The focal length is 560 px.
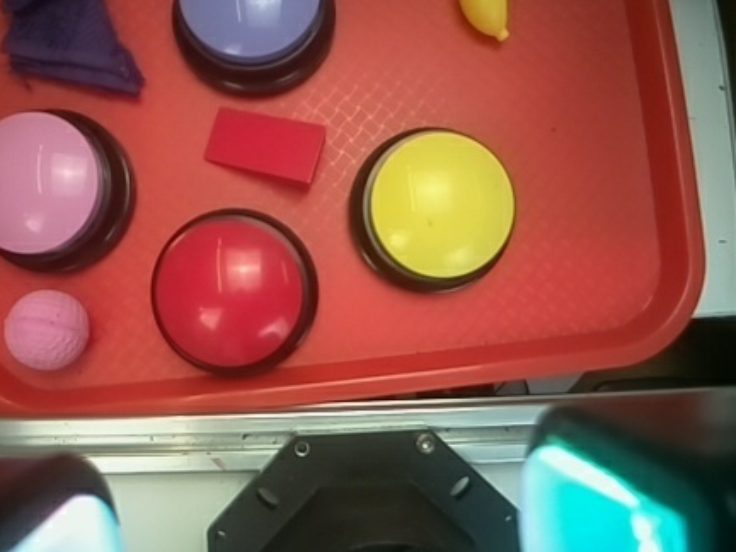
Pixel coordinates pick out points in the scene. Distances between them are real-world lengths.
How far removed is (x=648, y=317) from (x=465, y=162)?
0.453ft

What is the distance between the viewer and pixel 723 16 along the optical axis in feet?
1.109

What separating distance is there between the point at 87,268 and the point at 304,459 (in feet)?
0.521

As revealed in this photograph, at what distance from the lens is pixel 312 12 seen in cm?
28.3

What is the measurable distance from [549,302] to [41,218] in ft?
0.902

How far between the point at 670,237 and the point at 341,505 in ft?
0.760

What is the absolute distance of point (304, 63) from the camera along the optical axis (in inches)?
11.79

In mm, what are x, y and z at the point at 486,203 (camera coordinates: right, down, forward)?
(60, -37, 292)

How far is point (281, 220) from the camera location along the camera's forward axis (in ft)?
1.015

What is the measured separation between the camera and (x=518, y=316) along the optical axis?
1.042ft

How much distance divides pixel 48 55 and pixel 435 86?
217 mm

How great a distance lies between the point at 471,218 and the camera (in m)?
0.291

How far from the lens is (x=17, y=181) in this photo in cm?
27.1

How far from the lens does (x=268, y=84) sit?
30.2 centimetres

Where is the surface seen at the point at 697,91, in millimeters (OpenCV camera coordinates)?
(195, -109, 335)

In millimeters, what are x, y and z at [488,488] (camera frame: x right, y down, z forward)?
(63, 110, 293)

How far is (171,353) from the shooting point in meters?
0.303

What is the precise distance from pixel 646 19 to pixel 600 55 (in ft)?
0.104
